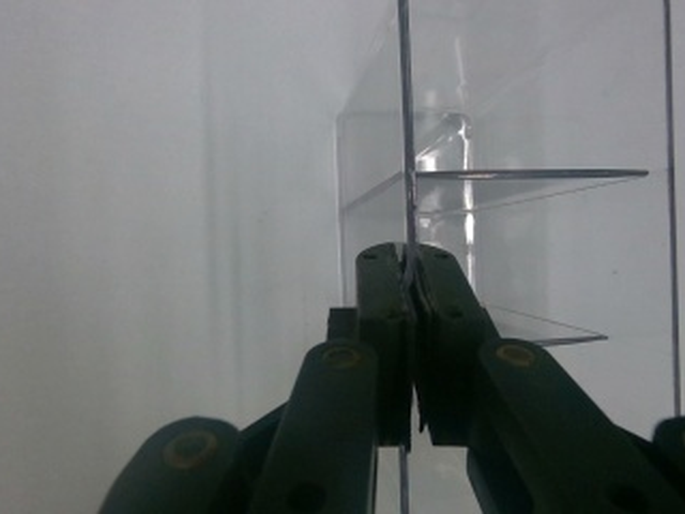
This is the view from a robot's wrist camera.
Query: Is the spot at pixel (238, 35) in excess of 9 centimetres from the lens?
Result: Yes
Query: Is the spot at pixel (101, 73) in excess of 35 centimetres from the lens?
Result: No
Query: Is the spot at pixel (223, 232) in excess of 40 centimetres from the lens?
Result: No
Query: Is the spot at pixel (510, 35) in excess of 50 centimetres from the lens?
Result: No
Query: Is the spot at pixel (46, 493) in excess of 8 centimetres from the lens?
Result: Yes
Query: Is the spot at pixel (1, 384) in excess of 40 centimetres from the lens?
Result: No
